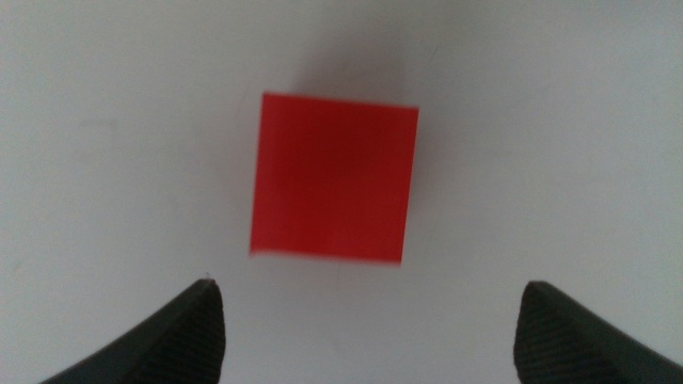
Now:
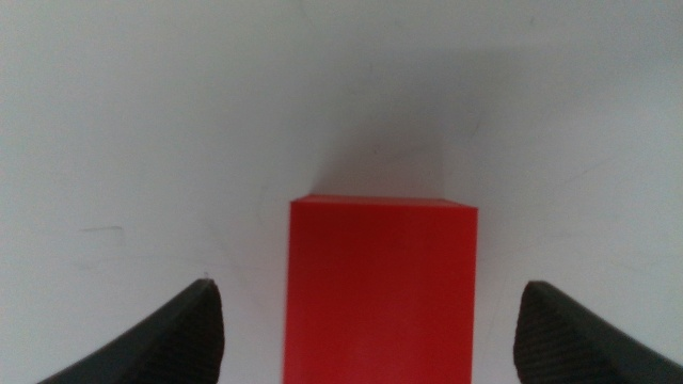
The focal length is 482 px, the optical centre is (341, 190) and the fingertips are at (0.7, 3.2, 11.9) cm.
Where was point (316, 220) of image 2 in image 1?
[284, 113]
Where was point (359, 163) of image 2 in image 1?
[329, 77]
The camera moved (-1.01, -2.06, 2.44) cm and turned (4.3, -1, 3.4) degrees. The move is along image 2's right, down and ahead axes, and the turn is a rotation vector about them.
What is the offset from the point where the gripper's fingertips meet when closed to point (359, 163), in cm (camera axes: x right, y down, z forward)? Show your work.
In image 1: (329, 77)
Lens distortion: small
Without the rotation = (329, 77) rotated by (-4.3, 1, -3.4) degrees = (332, 115)
Disparity in y = 115 - 163 = -48 px
Pixels from centre = 115 - 190 = -75 px
Depth = (focal length * move down - pixels from centre * move ahead) / disparity = (482 * (-2.06) - (-75) * 2.44) / (-48) = (-992.92 - (-183)) / (-48) = -809.92 / (-48) = 16.9 cm
Right of the camera = (x - centre x) * depth / focal length = (359 - 341) * 16.9 / 482 = 0.6 cm
Down from the camera = (y - centre y) * depth / focal length = (163 - 190) * 16.9 / 482 = -0.9 cm
Offset = (right, down, depth) - fingertips = (0.6, -0.9, 16.9) - (0.7, 3.2, 11.9) = (-0.1, -4.1, 5.0) cm
Between the fingers? no
